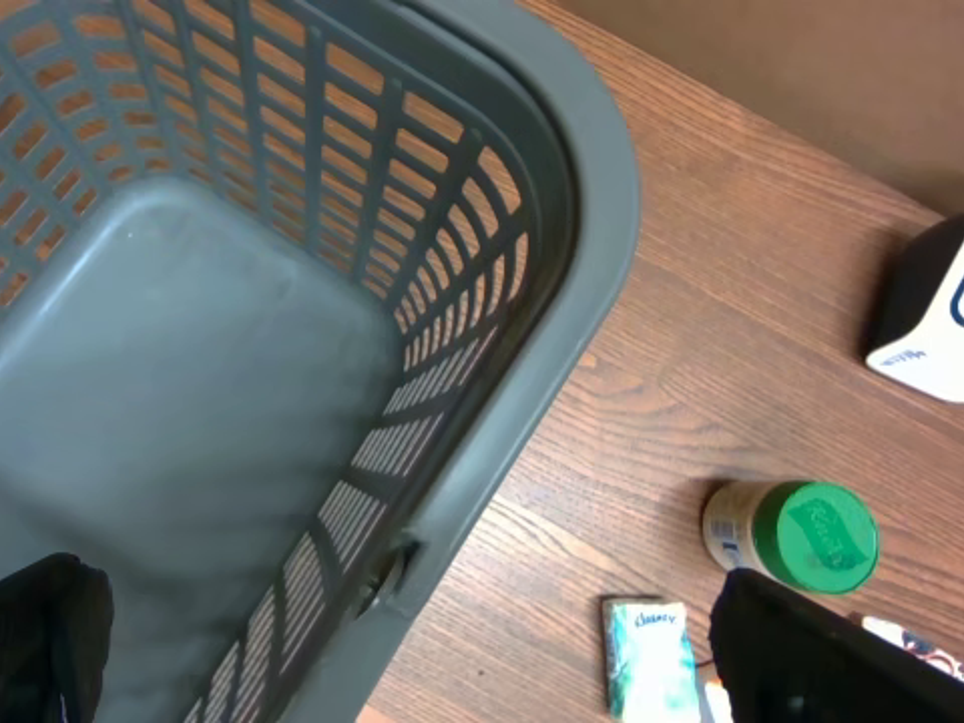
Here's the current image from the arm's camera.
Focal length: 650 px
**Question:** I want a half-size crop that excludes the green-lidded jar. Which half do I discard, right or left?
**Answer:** right

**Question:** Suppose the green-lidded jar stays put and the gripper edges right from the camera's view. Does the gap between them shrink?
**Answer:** yes

